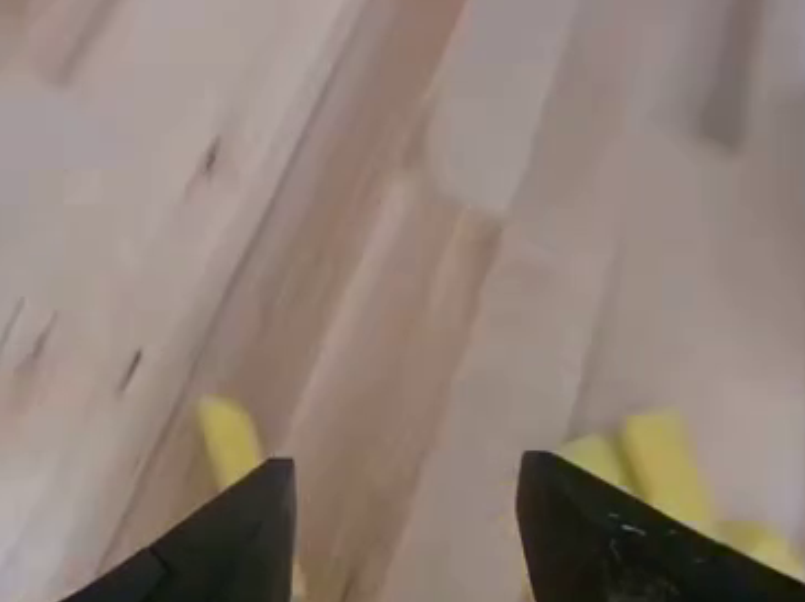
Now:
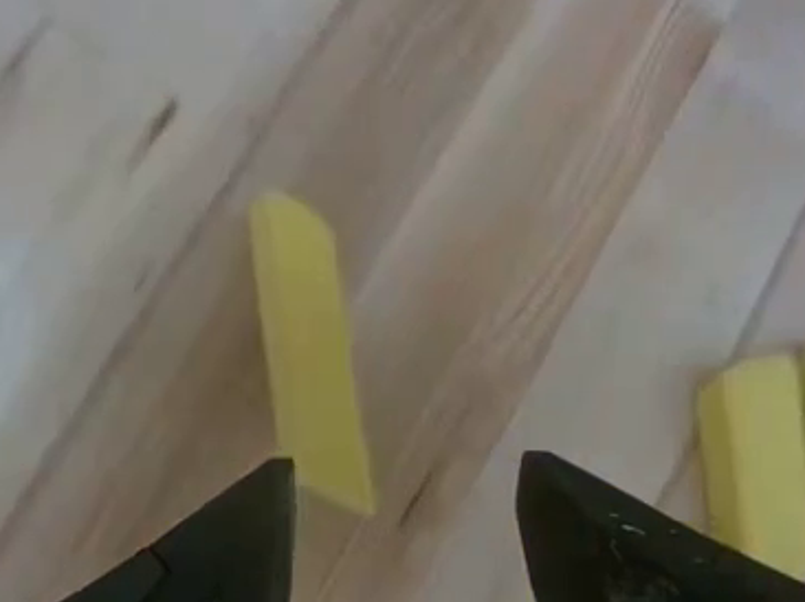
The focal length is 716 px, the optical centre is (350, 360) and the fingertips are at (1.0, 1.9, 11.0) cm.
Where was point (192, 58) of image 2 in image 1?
[147, 322]
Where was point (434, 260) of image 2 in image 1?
[329, 419]
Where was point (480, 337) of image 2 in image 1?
[371, 466]
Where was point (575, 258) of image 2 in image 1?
[431, 401]
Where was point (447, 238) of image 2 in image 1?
[336, 402]
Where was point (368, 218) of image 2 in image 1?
[278, 399]
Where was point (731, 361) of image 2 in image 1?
[563, 444]
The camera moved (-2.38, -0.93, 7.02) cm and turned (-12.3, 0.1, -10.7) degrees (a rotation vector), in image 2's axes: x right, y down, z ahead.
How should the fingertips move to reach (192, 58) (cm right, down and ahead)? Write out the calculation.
Match in image 1: (147, 322)
Lens distortion: small
Corrected for the turn = (147, 322) rotated by (12.3, -0.1, 10.7) degrees = (163, 125)
Shift in y = 125 − 58 = 67 px
Pixels from centre = 125 − 360 = -235 px
Depth = (focal length × move down − pixels from centre × move ahead) / shift = (716 × (-0.93) − (-235) × 7.02) / 67 = (-665.88 − (-1649.7)) / 67 = 983.82 / 67 = 14.7 cm
Right of the camera = (x − centre x) × depth / focal length = (192 − 350) × 14.7 / 716 = -3.2 cm
Down from the camera = (y − centre y) × depth / focal length = (58 − 360) × 14.7 / 716 = -6.2 cm
Offset = (right, down, depth) − fingertips = (-3.2, -6.2, 14.7) − (1.0, 1.9, 11.0) = (-4.2, -8.1, 3.7) cm
Between the fingers? no
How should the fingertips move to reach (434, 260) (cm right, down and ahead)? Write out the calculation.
Match in image 1: (329, 419)
Lens distortion: small
Corrected for the turn = (329, 419) rotated by (12.3, -0.1, 10.7) degrees = (331, 260)
Shift in x = 331 − 434 = -103 px
Pixels from centre = 331 − 350 = -19 px
Depth = (focal length × move right − pixels from centre × move ahead) / shift = (716 × (-2.38) − (-19) × 7.02) / (-103) = (-1704.08 − (-133.38)) / (-103) = -1570.7 / (-103) = 15.2 cm
Right of the camera = (x − centre x) × depth / focal length = (434 − 350) × 15.2 / 716 = 1.8 cm
Down from the camera = (y − centre y) × depth / focal length = (260 − 360) × 15.2 / 716 = -2.1 cm
Offset = (right, down, depth) − fingertips = (1.8, -2.1, 15.2) − (1.0, 1.9, 11.0) = (0.8, -4.0, 4.2) cm
Between the fingers? no
